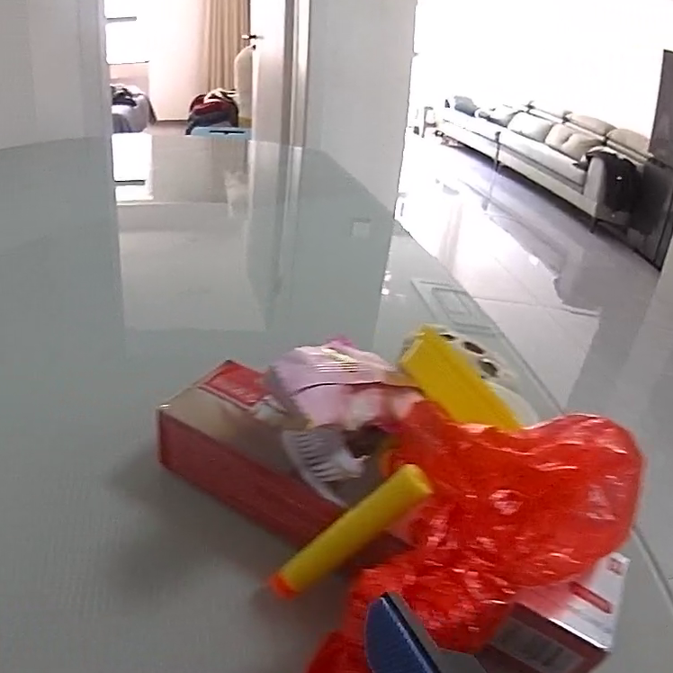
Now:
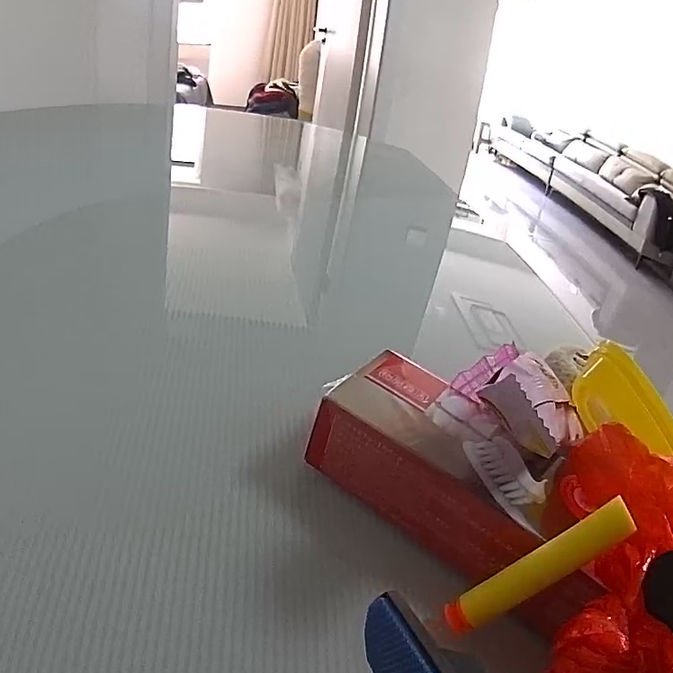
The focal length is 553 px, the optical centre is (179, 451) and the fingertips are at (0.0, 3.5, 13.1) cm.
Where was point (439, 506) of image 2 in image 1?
[264, 491]
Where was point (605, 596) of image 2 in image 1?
[409, 551]
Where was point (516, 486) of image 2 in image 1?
[330, 465]
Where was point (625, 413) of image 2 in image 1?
[441, 388]
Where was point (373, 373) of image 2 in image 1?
[208, 383]
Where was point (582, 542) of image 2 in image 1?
[376, 507]
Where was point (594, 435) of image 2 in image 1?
[411, 412]
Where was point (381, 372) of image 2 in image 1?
[216, 380]
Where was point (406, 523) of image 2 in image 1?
[248, 510]
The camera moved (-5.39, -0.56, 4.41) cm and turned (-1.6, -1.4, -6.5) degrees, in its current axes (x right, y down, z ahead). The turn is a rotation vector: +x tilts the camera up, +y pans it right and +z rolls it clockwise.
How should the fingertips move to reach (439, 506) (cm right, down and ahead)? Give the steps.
Match in image 1: (264, 491)
Lens distortion: too large to triangulate
Depth ~ 18.1 cm
Right of the camera ~ 9.3 cm
Down from the camera ~ 2.0 cm
From the fingertips = (right, down, depth) - fingertips = (9.3, 2.0, 18.1) - (0.0, 3.5, 13.1) = (9.3, -1.5, 5.0) cm
Between the fingers? no
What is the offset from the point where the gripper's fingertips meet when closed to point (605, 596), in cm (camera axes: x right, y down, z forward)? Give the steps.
Match in image 1: (409, 551)
Lens distortion: too large to triangulate
Depth ~ 13.1 cm
Right of the camera ~ 13.4 cm
Down from the camera ~ 4.5 cm
From the fingertips = (right, down, depth) - fingertips = (13.4, 4.5, 13.1) - (0.0, 3.5, 13.1) = (13.4, 1.0, 0.0) cm
Between the fingers? no
